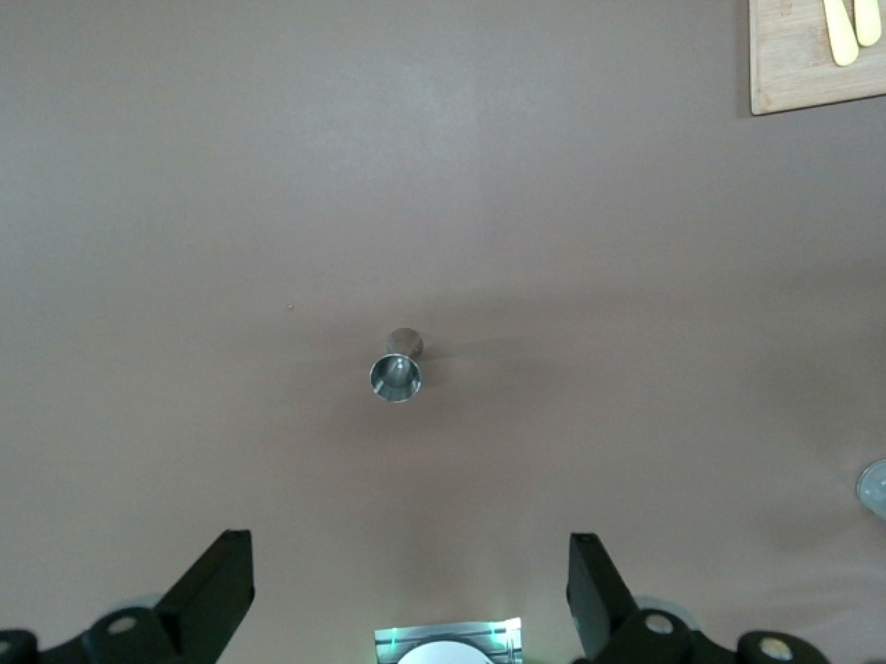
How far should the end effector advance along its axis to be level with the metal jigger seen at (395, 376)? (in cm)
37.5 centimetres
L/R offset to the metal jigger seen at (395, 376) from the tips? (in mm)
Left: 43 millimetres
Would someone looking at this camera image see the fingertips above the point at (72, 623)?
Yes
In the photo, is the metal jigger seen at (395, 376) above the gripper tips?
Yes
